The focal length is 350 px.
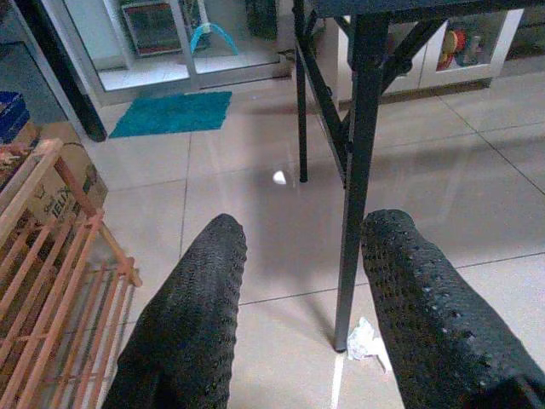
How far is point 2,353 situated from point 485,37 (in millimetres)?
1732

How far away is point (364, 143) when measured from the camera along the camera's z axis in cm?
40.8

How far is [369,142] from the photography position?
407mm

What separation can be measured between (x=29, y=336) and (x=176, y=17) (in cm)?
131.7

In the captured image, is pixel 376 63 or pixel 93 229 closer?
pixel 376 63

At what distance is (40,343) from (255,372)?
409 mm

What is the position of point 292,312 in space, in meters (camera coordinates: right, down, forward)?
(0.041, 0.261, 0.824)

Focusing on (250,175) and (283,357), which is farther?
(250,175)

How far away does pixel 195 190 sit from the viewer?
115.9cm

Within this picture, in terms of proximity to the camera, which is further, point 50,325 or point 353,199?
point 50,325

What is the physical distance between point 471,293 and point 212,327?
4.8 cm

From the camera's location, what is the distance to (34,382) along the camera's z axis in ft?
1.656

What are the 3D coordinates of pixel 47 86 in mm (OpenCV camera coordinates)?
(-835, -428, 1253)

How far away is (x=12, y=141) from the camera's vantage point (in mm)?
824

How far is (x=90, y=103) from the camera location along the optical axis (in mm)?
1351

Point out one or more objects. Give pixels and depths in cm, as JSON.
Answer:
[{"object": "small white crumpled scrap", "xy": [367, 339], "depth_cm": 76.0}]

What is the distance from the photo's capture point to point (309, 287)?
2.843 feet

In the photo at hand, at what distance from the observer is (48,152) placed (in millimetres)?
603
